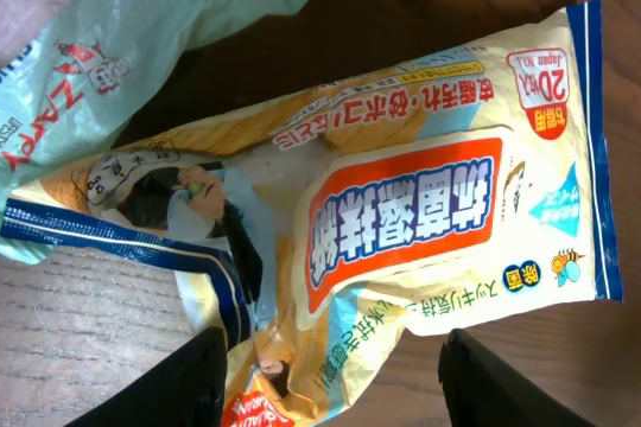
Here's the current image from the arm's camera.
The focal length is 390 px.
The bag @ (369, 208) lies roughly 41 millimeters from the fingertips.
